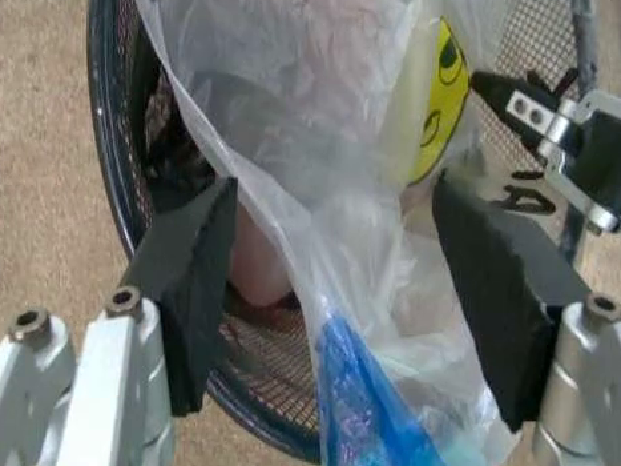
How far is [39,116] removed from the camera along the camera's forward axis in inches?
17.51

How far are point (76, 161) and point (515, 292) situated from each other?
46.3 centimetres

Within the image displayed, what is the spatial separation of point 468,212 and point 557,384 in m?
0.041

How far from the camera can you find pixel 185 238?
102 millimetres

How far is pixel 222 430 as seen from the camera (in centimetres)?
44.1

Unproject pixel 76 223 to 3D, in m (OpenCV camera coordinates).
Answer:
(-0.241, -0.008, 0.438)

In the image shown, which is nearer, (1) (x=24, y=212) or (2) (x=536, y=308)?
(2) (x=536, y=308)

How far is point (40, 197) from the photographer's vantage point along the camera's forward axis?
1.415 feet

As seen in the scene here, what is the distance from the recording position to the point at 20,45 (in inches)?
17.72

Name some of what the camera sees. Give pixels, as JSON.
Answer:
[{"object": "garbage bag", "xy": [302, 113]}]

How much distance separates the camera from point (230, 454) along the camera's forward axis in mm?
439

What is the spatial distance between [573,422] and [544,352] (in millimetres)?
11

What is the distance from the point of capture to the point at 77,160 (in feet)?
1.474

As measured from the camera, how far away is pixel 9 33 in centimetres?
44.8

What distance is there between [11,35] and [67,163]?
0.124m

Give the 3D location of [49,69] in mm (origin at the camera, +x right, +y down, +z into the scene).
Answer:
(-284, -133, 456)
